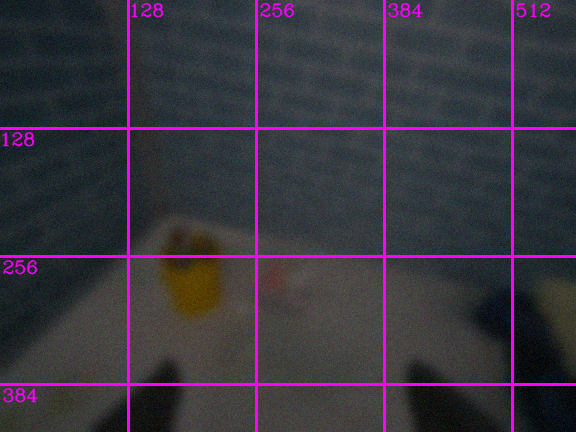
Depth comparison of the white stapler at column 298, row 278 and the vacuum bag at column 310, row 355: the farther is the white stapler.
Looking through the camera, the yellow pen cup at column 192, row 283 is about 40 cm away.
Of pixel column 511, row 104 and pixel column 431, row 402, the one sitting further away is pixel column 511, row 104.
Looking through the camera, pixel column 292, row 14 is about 41 cm away.
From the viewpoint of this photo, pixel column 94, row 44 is 47 cm away.
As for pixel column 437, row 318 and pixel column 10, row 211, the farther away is pixel column 437, row 318.
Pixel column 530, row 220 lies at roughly 53 cm from the camera.
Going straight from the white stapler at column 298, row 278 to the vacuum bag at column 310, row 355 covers 15 cm.
